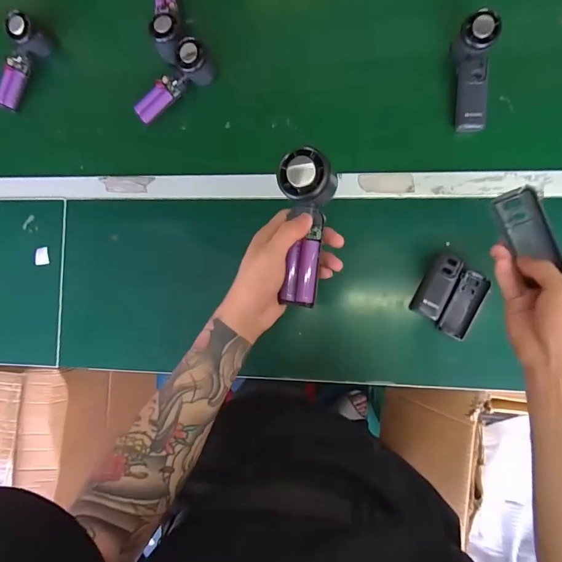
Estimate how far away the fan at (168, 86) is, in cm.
60.3
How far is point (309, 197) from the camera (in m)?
0.358
